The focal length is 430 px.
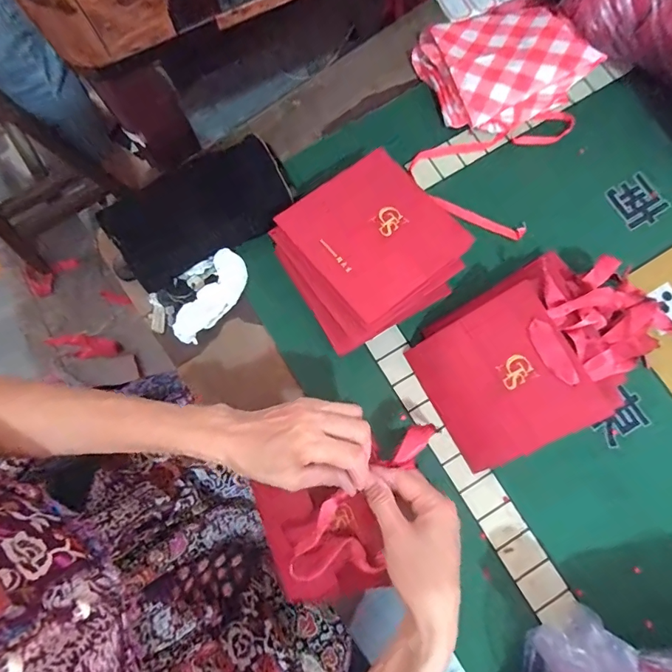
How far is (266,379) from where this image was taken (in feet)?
1.532

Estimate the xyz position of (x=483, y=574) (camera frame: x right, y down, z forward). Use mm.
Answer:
(140, 227, 411)

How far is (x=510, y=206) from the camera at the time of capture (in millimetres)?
525

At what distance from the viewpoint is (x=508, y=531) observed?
1.384 feet

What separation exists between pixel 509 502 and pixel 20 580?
0.399 m

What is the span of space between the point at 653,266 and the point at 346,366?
355 mm

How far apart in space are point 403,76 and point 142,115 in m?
0.322

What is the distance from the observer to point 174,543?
1.401ft

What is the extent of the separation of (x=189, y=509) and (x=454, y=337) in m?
0.337

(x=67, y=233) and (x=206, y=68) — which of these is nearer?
(x=206, y=68)

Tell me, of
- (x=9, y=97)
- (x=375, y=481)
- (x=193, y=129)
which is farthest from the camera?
(x=9, y=97)

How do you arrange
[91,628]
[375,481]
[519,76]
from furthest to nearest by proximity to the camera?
[519,76], [375,481], [91,628]

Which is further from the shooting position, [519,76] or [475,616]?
[519,76]

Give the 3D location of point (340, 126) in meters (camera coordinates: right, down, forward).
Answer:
(0.005, -0.253, 0.523)

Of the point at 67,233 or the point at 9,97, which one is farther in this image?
the point at 67,233

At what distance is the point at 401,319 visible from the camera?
1.465ft

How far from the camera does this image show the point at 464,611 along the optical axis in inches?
15.96

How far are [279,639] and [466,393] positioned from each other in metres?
0.335

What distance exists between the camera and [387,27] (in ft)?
1.768

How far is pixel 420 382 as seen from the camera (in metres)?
0.449

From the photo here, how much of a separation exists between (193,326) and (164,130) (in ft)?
0.926

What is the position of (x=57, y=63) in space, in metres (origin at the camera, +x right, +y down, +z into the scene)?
(-0.440, -0.430, 0.685)

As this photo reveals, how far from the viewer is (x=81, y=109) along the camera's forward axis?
0.824 metres
